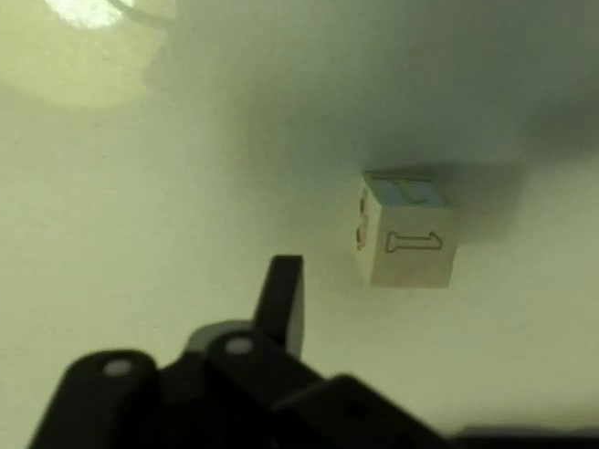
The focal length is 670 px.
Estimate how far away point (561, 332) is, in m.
0.28
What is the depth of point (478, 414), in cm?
29.6
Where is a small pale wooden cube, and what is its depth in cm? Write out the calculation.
Position in the image: (405, 234)
Opposite edges: (403, 287), (410, 176)
Apparent size = sqrt((410 - 403)^2 + (287 - 176)^2) = 111 px
Real size ≈ 3.9 cm
Distance from the camera = focal length * real size / apparent size = 670 * 3.9 / 111 = 23.5 cm
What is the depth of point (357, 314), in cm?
26.2
